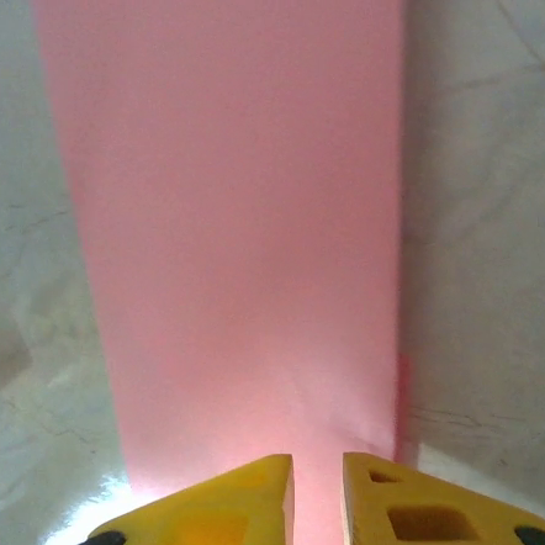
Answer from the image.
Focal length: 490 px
Prompt: Distance between end-effector fingertips and the paper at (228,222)? Use mm. Roughly is fine.
Response: 57

